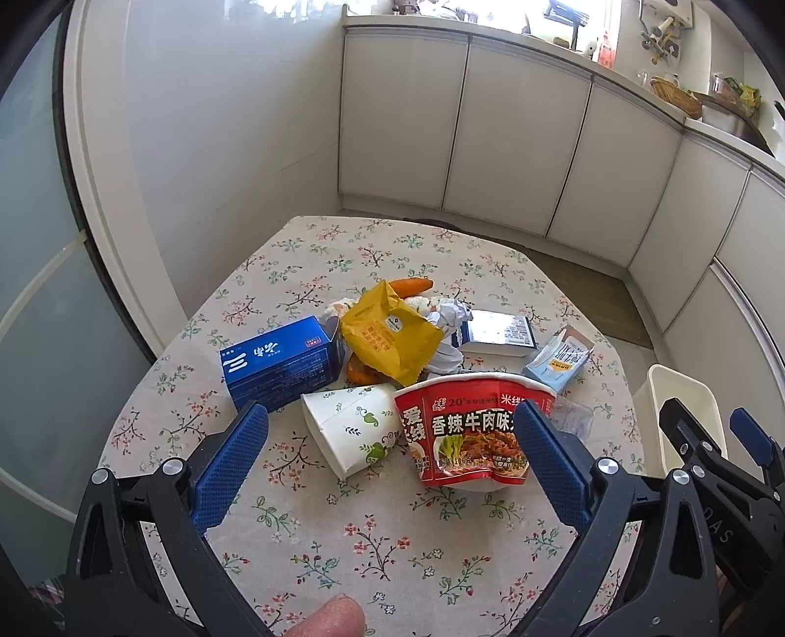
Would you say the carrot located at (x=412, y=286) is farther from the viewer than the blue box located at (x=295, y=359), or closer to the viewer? farther
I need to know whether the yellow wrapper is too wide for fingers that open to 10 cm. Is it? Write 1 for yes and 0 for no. 0
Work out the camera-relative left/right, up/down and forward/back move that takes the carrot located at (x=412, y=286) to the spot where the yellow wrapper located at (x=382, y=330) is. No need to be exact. 3 cm to the left / 5 cm down / 7 cm back
